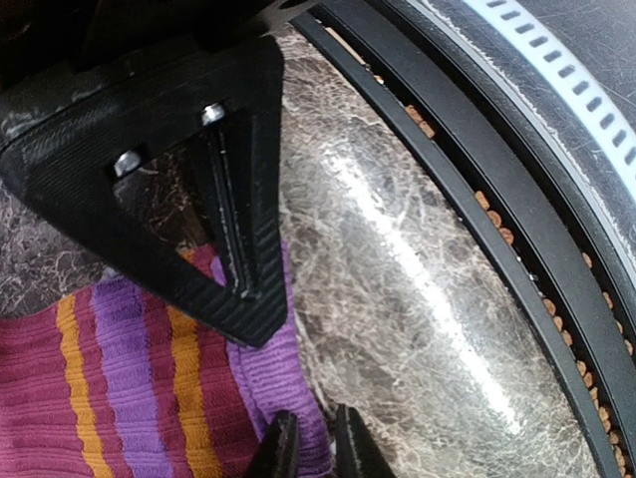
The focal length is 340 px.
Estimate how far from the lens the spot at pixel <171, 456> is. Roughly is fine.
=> about 95 millimeters
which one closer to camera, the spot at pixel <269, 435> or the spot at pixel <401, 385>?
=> the spot at pixel <269, 435>
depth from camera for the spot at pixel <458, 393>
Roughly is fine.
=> about 103 millimeters
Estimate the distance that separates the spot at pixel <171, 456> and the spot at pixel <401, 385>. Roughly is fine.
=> about 83 millimeters
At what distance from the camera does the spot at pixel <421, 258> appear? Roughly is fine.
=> about 115 millimeters
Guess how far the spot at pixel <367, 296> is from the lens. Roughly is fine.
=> about 112 millimeters
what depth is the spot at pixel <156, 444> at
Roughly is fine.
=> about 96 millimeters
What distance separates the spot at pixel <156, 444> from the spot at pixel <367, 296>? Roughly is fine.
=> about 91 millimeters
